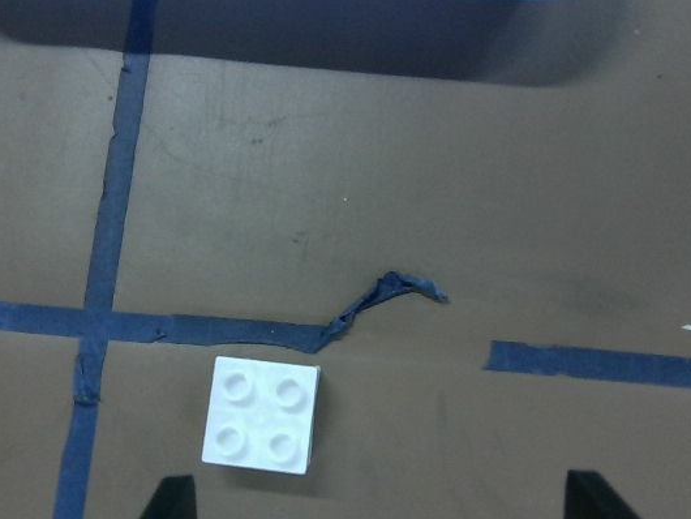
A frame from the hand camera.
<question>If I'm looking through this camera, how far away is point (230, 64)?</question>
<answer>Depth: 22.4 cm.</answer>
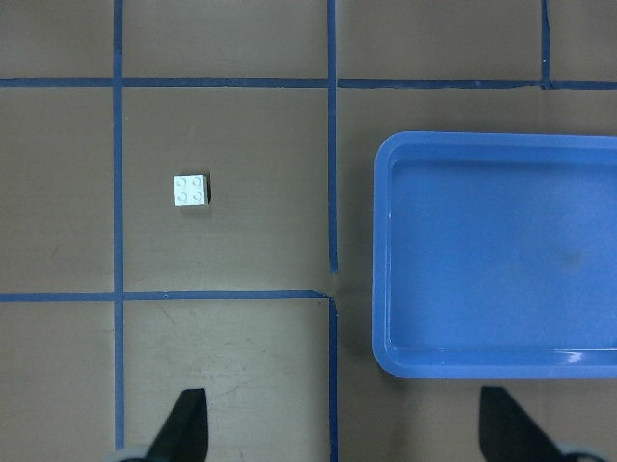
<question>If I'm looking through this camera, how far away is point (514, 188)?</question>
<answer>Depth: 51.0 cm.</answer>
